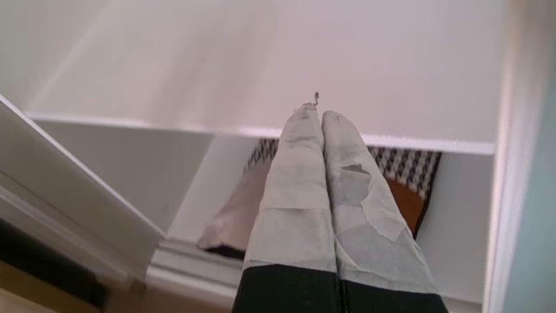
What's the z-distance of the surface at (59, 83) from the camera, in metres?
0.674
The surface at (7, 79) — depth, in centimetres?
66.8
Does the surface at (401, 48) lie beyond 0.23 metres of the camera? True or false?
true
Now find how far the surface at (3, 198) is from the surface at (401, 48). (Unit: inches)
27.9
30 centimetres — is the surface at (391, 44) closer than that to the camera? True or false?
false
